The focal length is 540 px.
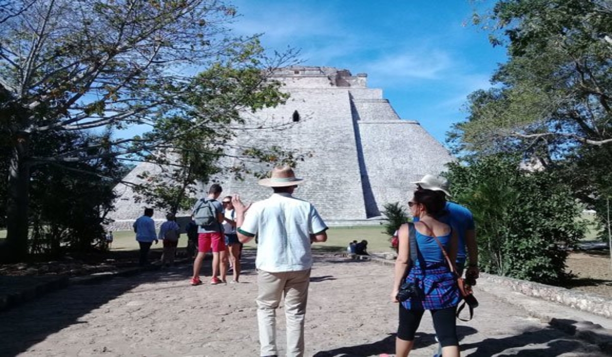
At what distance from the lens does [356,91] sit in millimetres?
53250

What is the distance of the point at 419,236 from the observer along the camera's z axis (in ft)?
9.93

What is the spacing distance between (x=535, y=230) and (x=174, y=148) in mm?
7323

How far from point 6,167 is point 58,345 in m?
10.6

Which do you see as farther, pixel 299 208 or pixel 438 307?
pixel 299 208

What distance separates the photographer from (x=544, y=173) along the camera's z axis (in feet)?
31.2

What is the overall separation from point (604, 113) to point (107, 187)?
14.8 metres

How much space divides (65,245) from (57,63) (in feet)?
18.6

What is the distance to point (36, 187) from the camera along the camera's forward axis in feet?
44.5

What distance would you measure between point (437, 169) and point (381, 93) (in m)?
16.2

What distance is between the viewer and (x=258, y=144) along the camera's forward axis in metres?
40.2

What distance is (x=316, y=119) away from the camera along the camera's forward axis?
44.4 metres

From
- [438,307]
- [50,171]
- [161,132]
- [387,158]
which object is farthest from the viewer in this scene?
[387,158]

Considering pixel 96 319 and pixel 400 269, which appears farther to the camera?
pixel 96 319

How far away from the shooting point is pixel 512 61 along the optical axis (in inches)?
739

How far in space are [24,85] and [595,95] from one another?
45.0 ft

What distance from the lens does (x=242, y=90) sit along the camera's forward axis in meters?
11.0

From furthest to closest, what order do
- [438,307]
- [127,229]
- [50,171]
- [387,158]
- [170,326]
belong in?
[387,158]
[127,229]
[50,171]
[170,326]
[438,307]

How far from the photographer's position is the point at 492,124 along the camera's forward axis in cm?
1523

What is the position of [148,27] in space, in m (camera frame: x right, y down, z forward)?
(-2.75, -2.63, 9.34)

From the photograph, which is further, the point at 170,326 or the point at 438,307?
the point at 170,326

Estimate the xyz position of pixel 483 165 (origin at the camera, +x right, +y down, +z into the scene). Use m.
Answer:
(3.10, -0.23, 9.36)

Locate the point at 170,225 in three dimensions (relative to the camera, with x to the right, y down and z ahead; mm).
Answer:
(-2665, 915, 10523)
